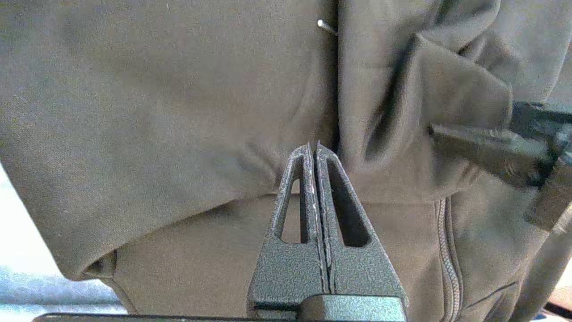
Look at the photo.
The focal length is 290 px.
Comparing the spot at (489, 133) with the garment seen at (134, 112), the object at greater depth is the spot at (489, 133).
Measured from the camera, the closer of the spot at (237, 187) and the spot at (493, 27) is the spot at (237, 187).
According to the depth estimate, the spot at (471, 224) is 28.0 centimetres from the camera.
